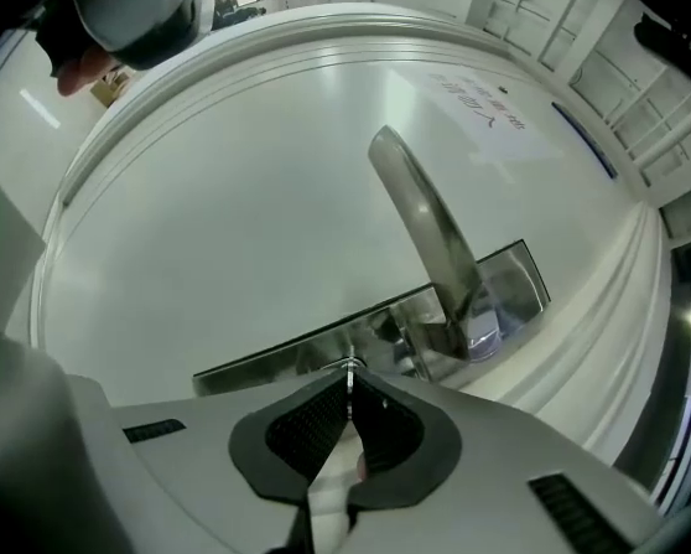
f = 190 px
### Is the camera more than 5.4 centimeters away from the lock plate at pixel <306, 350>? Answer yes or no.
yes

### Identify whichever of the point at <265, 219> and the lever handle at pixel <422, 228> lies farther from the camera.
the point at <265, 219>

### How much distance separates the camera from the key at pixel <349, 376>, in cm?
about 9.7 centimeters

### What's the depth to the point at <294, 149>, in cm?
about 18.5 centimeters

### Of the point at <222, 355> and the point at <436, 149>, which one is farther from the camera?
the point at <436, 149>

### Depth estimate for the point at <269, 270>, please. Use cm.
about 14.8 centimeters

